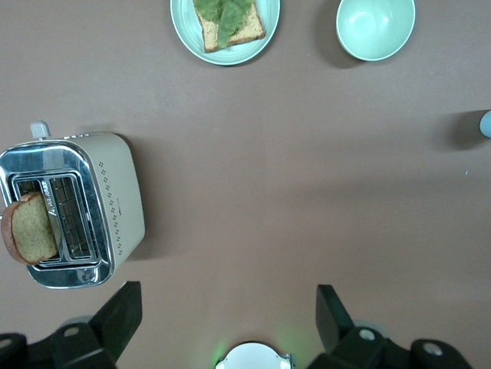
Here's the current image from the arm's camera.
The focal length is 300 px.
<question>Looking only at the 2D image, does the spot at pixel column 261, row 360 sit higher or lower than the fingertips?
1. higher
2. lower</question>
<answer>2.</answer>
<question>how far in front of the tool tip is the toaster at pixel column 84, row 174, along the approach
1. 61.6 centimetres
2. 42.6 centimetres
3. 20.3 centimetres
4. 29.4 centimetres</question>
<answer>4.</answer>
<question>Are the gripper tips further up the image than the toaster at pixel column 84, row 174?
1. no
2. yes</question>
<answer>1.</answer>
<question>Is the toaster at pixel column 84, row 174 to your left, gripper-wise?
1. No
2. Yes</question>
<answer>2.</answer>
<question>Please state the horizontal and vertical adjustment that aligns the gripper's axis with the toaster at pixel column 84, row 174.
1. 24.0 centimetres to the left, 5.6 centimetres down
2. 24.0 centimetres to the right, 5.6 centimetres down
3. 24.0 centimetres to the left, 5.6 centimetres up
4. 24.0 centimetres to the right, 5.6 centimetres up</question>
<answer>3.</answer>
